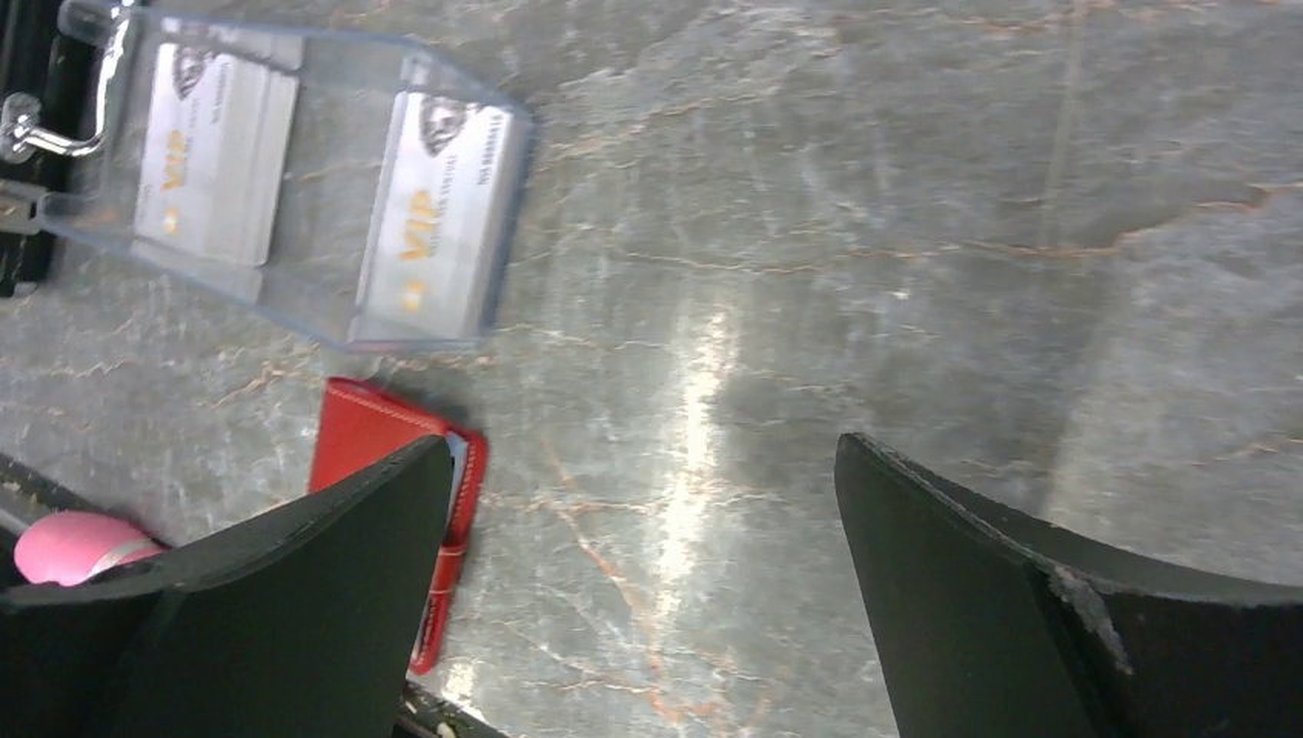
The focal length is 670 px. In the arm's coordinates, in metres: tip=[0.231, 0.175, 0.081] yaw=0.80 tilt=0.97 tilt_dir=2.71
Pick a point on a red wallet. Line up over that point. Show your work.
Red wallet: at (372, 422)
Where the gripper would land: (741, 426)
Offset right in the picture ≈ -0.146 m
Offset up in the picture ≈ -0.001 m
Picture right, in the arm's axes = (cos(yaw), sin(yaw)) = (cos(0.80), sin(0.80)) = (0.697, 0.717)
Picture up, in the arm's axes = (-sin(yaw), cos(yaw)) = (-0.717, 0.697)
Move = offset right * picture right + offset up * picture up = -0.146 * (0.697, 0.717) + (-0.001) * (-0.717, 0.697) = (-0.101, -0.105) m
New position = tip + move = (0.231, 0.175) + (-0.101, -0.105) = (0.130, 0.070) m
Length of the move = sqrt((-0.101)^2 + (-0.105)^2) = 0.146 m
Lined up before moving (within 0.02 m)? 0.146 >= 0.02, so no
